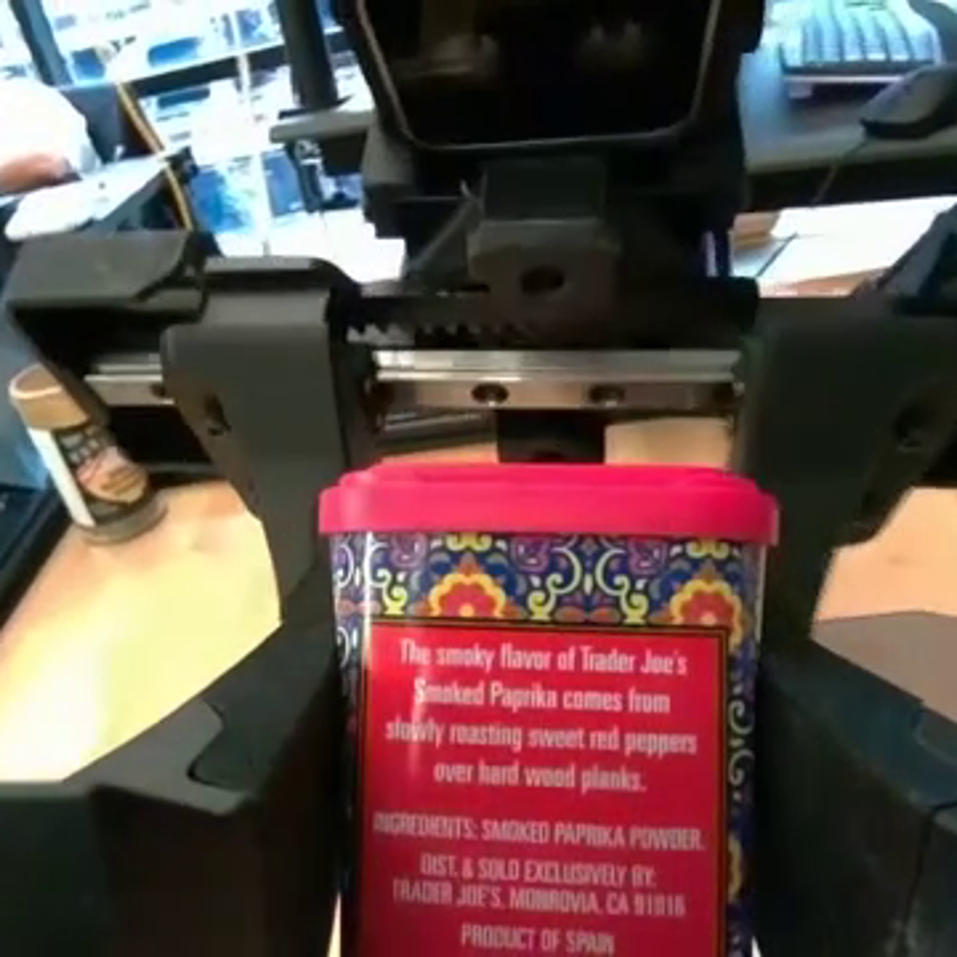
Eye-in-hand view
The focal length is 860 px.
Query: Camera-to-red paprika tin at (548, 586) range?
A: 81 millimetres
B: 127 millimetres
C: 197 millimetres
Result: A
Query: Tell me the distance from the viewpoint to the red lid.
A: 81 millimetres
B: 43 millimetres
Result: A
